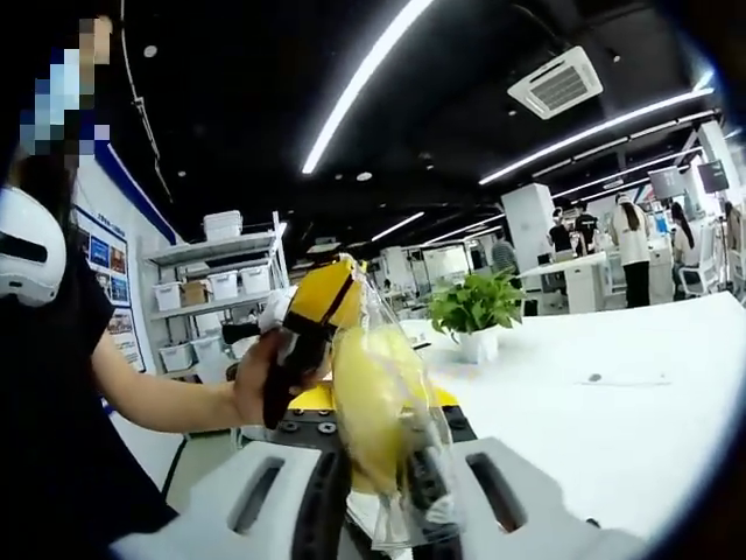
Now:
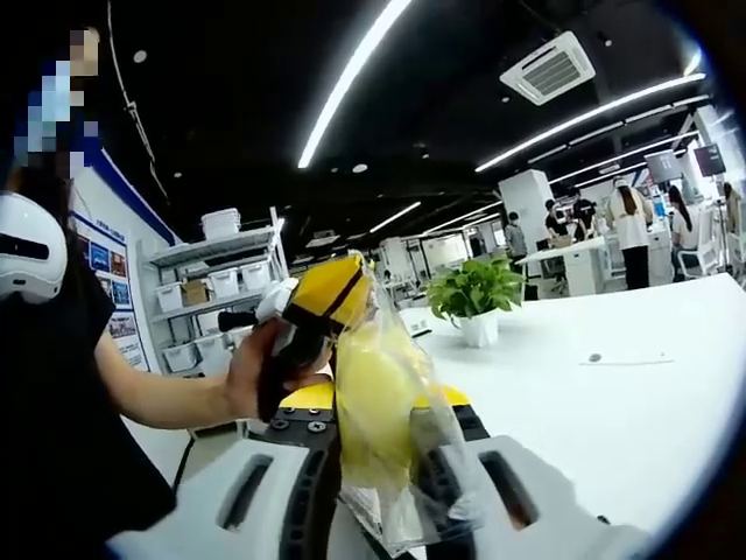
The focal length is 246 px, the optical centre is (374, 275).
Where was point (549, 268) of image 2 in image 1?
[550, 283]
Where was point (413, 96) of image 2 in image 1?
[420, 106]
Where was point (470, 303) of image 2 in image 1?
[471, 319]
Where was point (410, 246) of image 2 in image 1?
[411, 256]
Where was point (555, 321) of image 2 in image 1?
[555, 338]
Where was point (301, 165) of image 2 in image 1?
[305, 170]
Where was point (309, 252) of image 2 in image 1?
[310, 258]
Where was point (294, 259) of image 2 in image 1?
[294, 264]
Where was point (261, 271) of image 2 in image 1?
[261, 275]
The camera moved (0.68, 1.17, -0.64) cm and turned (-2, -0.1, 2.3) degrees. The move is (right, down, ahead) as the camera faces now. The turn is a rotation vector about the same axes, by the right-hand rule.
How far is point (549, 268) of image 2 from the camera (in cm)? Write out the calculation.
In image 1: (550, 283)
Lens distortion: too large to triangulate
Depth by eye ~ 323.8 cm
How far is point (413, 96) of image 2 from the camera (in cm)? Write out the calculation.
In image 1: (420, 106)
Lens distortion: too large to triangulate
Depth by eye ~ 211.1 cm
